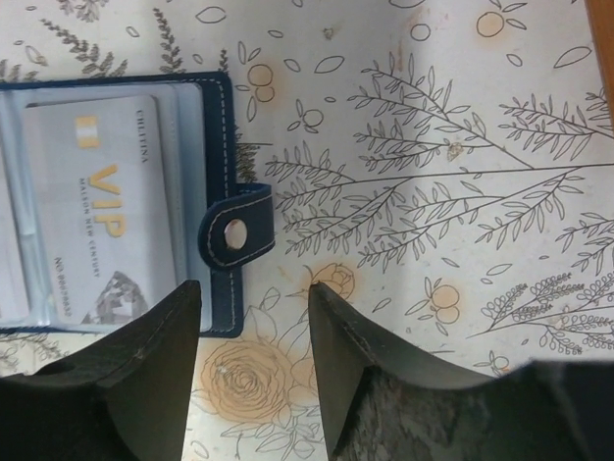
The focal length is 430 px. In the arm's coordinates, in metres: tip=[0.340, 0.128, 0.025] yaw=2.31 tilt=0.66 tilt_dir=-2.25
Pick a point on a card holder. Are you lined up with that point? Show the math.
Card holder: pixel (222, 220)
Spot straight below the gripper: (261, 272)
Error right in the picture ≈ -0.007 m
Error up in the picture ≈ 0.028 m
Picture right, in the arm's axes = (cos(yaw), sin(yaw)) = (cos(2.31), sin(2.31)) = (-0.674, 0.739)
Picture up, in the arm's axes = (-sin(yaw), cos(yaw)) = (-0.739, -0.674)
Move = error right × picture right + error up × picture up = -0.007 × (-0.674, 0.739) + 0.028 × (-0.739, -0.674) = (-0.016, -0.024) m
Target = tip + move = (0.340, 0.128) + (-0.016, -0.024) = (0.324, 0.104) m
Distance to move = √((-0.016)² + (-0.024)²) = 0.029 m
Lined up (within 0.02 m)? 0.029 ≥ 0.02, so no
